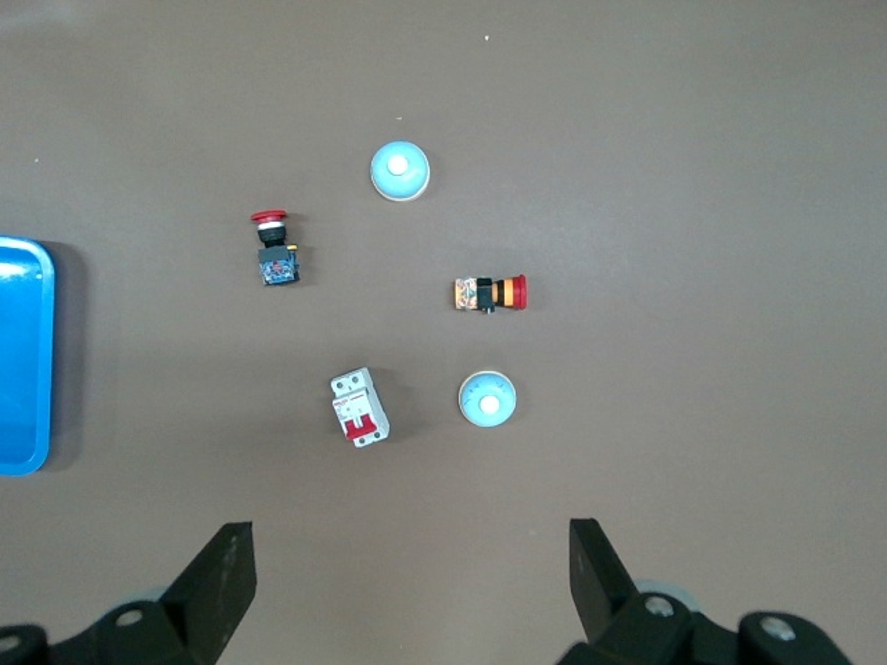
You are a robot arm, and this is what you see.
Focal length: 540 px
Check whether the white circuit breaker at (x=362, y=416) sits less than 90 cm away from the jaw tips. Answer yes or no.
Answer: Yes.
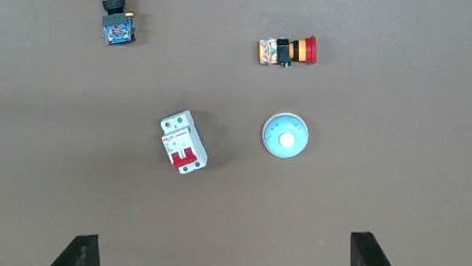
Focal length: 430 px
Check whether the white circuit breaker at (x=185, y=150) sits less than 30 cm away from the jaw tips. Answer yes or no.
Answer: No.
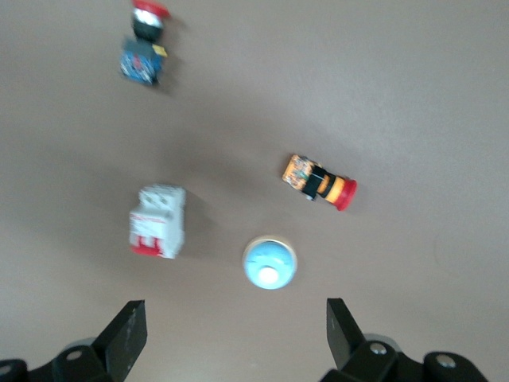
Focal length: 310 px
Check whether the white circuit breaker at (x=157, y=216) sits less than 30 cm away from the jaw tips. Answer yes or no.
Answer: Yes.
